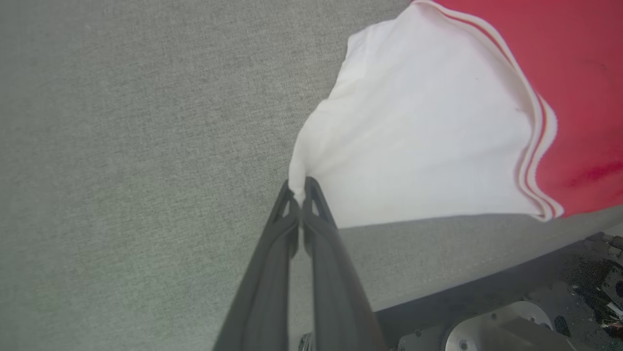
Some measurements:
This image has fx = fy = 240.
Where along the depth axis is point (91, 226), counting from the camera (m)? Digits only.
0.151
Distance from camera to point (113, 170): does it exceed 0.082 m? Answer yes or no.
Yes
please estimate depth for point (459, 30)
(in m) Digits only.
0.157
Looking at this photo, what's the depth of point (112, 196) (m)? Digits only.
0.153
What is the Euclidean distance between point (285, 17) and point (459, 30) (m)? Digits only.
0.121
